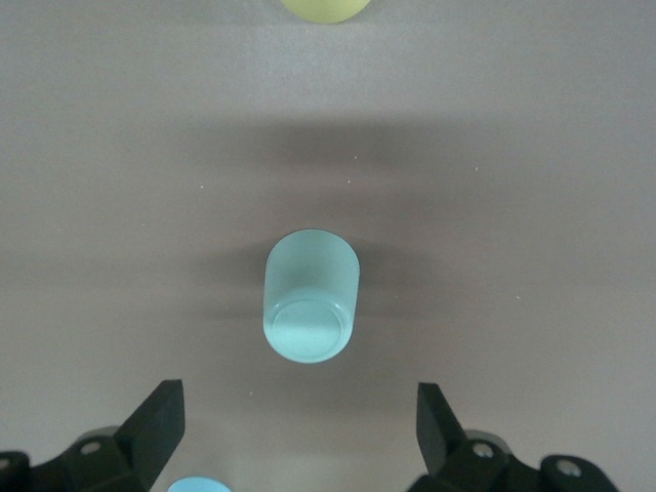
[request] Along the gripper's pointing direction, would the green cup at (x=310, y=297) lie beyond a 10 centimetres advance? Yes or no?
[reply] no
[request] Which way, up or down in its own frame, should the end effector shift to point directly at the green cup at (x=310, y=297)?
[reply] up
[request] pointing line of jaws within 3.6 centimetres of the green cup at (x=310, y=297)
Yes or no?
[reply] yes
